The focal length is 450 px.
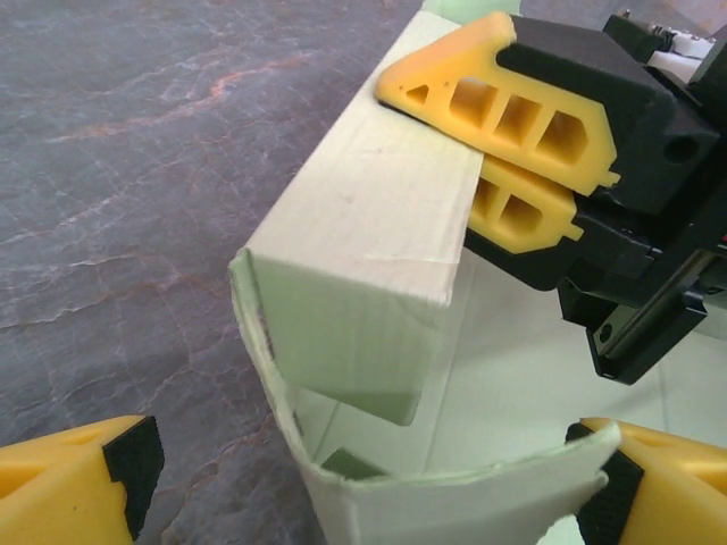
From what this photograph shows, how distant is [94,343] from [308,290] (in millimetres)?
130

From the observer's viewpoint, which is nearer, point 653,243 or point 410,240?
point 410,240

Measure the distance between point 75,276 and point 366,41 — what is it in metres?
0.279

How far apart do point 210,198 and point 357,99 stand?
0.123m

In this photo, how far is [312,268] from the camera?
7.2 centimetres

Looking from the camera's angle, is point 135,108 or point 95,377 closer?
point 95,377

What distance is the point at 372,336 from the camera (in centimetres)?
7.7

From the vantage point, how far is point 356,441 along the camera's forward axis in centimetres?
16.7

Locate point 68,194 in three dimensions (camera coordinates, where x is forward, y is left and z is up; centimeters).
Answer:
(20.1, 13.1, 3.6)

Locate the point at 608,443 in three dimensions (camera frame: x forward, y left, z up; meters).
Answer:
(0.076, -0.043, -0.029)

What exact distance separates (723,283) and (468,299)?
113 millimetres

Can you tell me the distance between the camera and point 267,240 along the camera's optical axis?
0.248ft

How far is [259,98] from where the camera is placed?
0.275 meters

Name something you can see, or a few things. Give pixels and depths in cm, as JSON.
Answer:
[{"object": "folded wall", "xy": [364, 216], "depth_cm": 8.3}]

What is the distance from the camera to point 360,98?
0.121 m

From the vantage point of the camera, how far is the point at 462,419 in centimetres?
18.1

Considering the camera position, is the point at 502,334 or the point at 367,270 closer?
the point at 367,270

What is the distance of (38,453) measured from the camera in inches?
2.88
